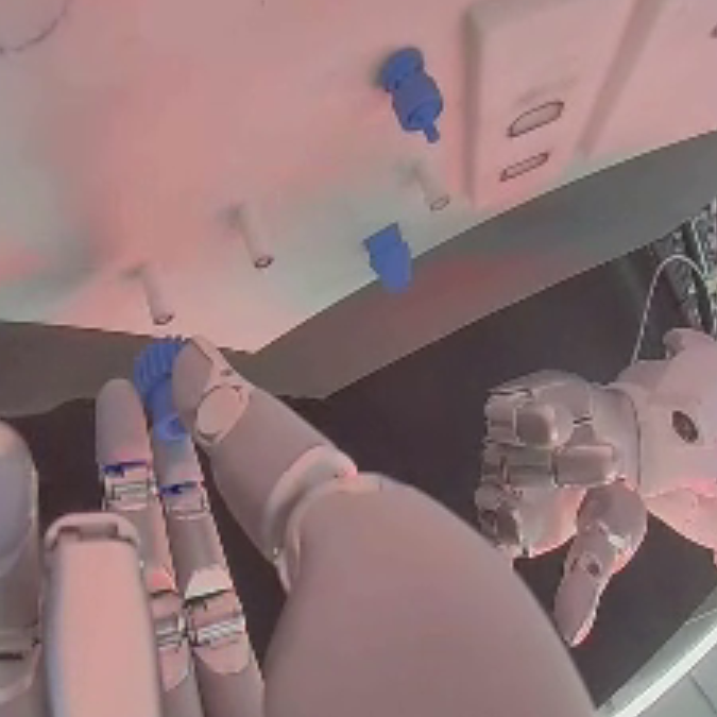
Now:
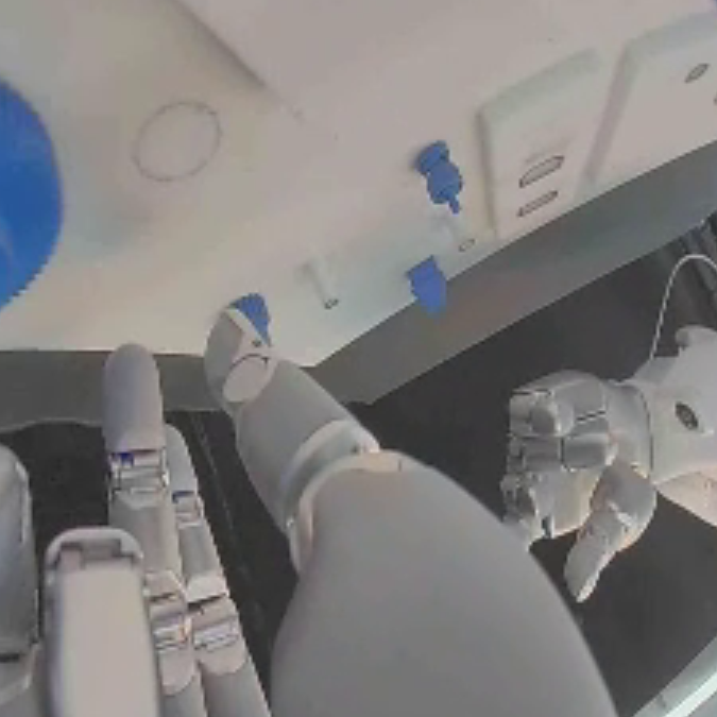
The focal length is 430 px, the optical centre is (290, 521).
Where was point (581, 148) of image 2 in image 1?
[584, 98]
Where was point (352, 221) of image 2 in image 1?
[292, 152]
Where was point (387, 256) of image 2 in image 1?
[339, 213]
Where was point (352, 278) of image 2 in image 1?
[295, 240]
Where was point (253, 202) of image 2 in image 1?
[144, 101]
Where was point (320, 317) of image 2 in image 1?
[249, 279]
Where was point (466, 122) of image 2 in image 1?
[451, 25]
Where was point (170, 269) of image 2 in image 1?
[35, 202]
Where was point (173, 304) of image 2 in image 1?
[51, 256]
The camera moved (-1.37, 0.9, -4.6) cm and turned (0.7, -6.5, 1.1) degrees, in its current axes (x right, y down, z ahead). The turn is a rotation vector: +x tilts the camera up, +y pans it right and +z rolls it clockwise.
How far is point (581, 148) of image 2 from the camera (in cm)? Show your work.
Match in image 1: (584, 98)
Lens distortion: too large to triangulate
Estimated depth ≈ 14.7 cm
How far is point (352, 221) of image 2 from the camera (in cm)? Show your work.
Match in image 1: (292, 152)
Lens distortion: too large to triangulate
Estimated depth ≈ 16.5 cm
